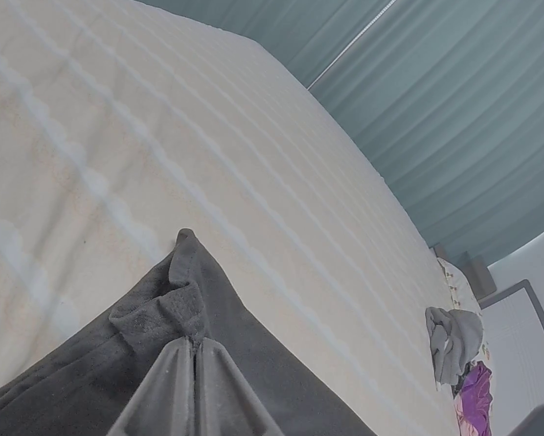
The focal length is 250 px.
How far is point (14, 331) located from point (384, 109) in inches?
66.78

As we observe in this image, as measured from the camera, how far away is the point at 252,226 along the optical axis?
262 millimetres

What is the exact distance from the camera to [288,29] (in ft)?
4.381

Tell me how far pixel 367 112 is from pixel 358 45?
1.247ft

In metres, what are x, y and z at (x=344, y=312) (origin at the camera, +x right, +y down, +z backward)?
(0.093, 0.114, -0.312)

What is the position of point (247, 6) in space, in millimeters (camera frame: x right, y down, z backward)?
(-65, -1315, -1319)

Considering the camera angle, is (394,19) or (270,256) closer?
(270,256)

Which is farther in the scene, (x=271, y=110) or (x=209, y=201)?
(x=271, y=110)

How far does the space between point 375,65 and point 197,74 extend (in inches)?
52.19

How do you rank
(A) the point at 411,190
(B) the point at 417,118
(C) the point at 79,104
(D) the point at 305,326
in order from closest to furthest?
(C) the point at 79,104 → (D) the point at 305,326 → (B) the point at 417,118 → (A) the point at 411,190

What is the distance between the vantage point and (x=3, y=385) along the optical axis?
58 mm

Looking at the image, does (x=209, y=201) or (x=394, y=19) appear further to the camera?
(x=394, y=19)

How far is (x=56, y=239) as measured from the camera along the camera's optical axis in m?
0.113

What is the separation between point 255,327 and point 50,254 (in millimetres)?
154

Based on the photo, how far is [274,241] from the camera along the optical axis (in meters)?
0.276

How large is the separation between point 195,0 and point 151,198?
190.9 cm

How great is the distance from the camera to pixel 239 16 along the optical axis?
136.2cm

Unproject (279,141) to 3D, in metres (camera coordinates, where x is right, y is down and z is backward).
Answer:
(0.016, -0.133, -0.443)

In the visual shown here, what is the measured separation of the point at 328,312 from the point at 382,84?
58.30 inches

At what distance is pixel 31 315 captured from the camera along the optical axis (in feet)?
0.279

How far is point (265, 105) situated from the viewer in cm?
51.2

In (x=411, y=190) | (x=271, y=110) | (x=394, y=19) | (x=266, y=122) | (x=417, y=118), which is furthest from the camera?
(x=411, y=190)

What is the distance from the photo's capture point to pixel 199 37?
52.4 cm
